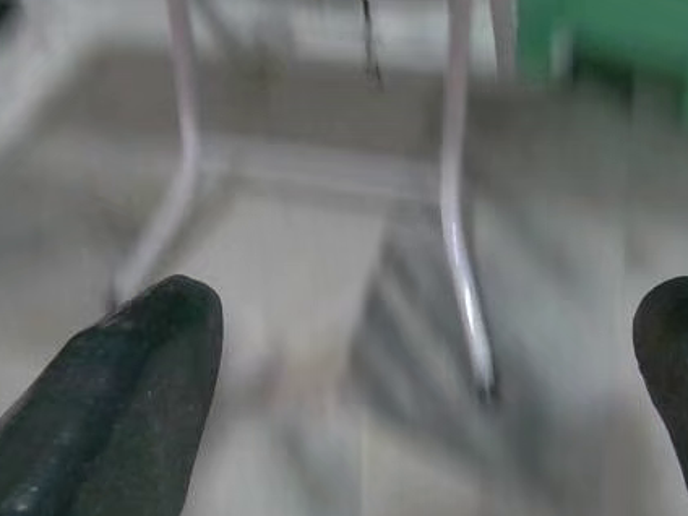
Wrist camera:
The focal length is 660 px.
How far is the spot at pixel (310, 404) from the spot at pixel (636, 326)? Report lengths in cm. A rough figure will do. 73
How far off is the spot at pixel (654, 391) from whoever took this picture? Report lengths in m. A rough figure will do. 0.09
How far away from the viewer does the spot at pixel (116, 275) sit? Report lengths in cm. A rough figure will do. 95
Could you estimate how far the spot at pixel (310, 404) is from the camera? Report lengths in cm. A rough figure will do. 80
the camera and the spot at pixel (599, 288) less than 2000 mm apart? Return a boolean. true
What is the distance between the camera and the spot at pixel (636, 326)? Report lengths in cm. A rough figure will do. 10
